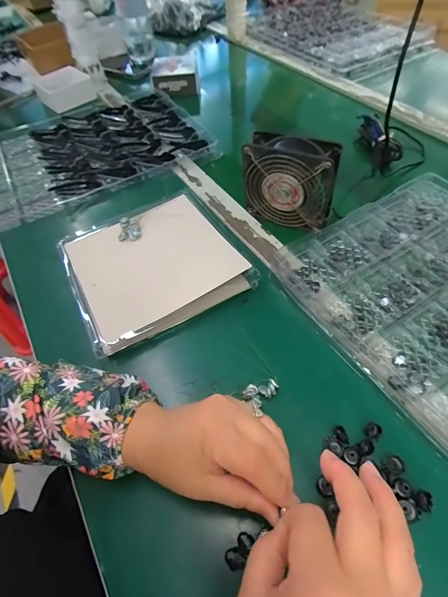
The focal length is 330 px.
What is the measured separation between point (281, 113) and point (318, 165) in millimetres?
1380

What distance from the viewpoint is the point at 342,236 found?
1.462 ft

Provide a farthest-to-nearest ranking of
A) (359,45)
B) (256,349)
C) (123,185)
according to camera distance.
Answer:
(359,45)
(123,185)
(256,349)

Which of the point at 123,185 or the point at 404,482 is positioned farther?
the point at 123,185

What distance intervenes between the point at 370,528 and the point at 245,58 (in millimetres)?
1239

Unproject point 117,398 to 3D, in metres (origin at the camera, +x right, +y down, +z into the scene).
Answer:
(-0.088, 0.083, 0.276)

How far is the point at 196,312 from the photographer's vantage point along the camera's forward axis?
39.2 cm

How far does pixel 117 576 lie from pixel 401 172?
684 millimetres

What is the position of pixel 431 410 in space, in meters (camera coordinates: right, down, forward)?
(0.193, 0.104, 0.309)

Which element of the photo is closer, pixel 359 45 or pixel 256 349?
pixel 256 349

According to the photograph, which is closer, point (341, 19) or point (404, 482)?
point (404, 482)

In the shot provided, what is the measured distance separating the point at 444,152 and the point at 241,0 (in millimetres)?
802

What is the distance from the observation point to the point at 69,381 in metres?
0.297

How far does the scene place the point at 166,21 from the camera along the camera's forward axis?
1180 millimetres

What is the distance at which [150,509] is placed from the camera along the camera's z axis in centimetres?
30.6

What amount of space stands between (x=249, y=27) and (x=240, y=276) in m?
1.046

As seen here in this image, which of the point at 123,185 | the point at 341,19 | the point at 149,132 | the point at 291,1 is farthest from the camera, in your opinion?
the point at 291,1

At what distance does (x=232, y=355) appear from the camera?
375 millimetres

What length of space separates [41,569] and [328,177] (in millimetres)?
610

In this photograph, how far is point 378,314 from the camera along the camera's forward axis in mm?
370

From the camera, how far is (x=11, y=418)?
0.920ft

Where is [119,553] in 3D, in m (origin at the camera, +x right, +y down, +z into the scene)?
(-0.091, 0.221, 0.288)

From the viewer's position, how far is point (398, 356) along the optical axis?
34.3 cm
